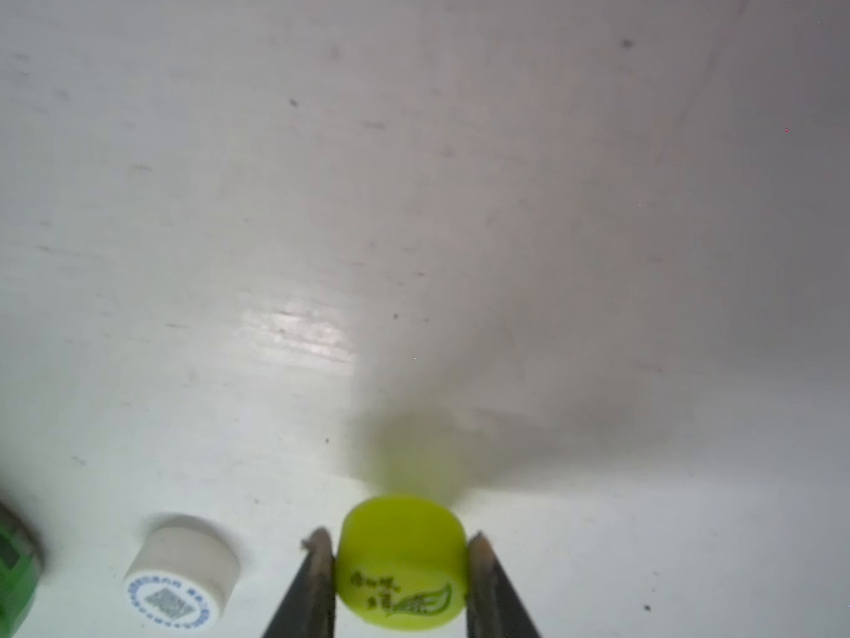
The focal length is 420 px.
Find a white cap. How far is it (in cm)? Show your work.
Pixel: (179, 571)
Opposite edges: (157, 625), (209, 527)
Size in pixels = √((209 - 157)² + (625 - 527)²) = 111 px
Physical size ≈ 3.2 cm
Depth = focal length × physical size / size in pixels = 420 × 3.2 / 111 = 12.1 cm
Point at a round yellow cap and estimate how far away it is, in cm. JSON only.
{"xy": [397, 574], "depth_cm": 8.6}
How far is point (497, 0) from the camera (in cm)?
6.1
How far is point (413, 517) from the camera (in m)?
0.090
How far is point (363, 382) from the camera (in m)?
0.094
